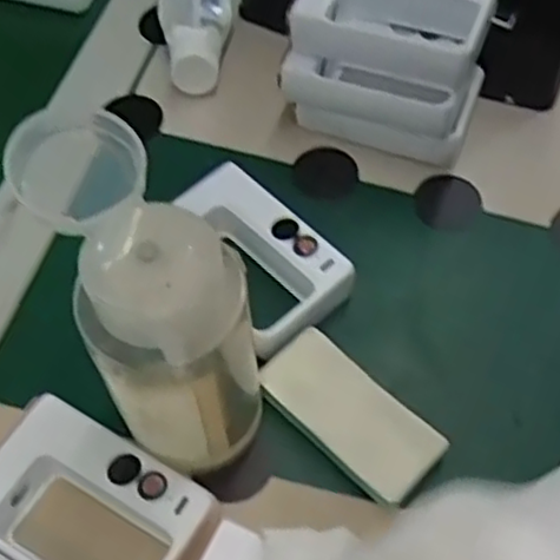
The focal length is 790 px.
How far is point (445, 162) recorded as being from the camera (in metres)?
0.451

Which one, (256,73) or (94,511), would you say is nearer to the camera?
(94,511)

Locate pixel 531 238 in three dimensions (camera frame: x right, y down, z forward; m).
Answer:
(0.140, -0.023, 0.436)

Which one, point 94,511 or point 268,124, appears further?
point 268,124

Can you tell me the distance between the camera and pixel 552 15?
44.1 cm

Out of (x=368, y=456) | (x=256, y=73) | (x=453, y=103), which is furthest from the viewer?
(x=256, y=73)

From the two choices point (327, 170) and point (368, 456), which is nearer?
point (368, 456)

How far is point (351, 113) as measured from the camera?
0.437 m

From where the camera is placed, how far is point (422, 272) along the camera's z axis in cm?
42.4

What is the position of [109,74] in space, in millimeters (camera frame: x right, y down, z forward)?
(-141, -169, 675)

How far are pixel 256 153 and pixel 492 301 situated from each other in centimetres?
16.1

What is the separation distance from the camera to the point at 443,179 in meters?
0.454

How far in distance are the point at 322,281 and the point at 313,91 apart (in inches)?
4.43

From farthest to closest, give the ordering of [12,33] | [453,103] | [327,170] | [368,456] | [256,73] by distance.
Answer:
[12,33] > [256,73] > [327,170] > [453,103] > [368,456]

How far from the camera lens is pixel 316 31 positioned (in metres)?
0.420

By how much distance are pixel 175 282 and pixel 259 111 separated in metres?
0.249

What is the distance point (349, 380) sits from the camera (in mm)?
367

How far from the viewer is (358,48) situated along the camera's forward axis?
415mm

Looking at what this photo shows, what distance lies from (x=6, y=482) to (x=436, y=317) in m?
0.225

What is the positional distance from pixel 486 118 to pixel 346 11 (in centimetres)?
11.8

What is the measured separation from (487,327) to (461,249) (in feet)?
0.151

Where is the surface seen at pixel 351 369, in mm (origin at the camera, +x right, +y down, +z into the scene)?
(34, 43, 371)

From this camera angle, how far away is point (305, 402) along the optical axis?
0.363 meters
